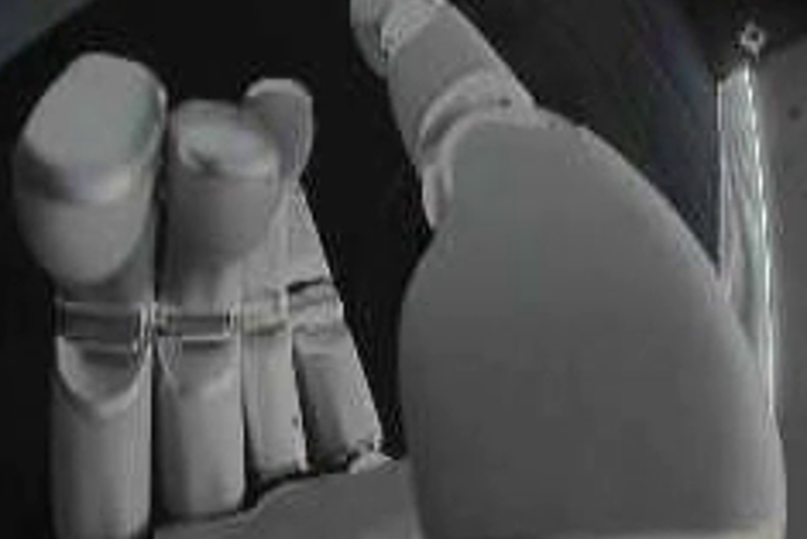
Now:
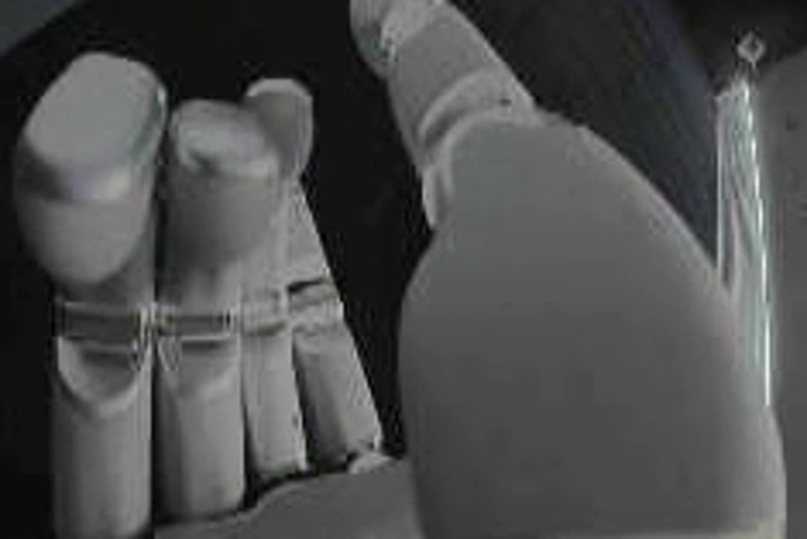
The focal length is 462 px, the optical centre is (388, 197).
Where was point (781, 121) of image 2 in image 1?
[783, 110]
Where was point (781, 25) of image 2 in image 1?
[783, 13]
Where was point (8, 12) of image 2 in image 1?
[7, 20]
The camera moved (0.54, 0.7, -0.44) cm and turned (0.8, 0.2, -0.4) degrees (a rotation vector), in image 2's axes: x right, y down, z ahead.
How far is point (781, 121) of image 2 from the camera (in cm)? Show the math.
Match in image 1: (783, 110)
Lens distortion: too large to triangulate
Estimated depth ~ 219.7 cm
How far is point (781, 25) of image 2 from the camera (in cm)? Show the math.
Match in image 1: (783, 13)
Lens distortion: too large to triangulate
Estimated depth ~ 227.2 cm
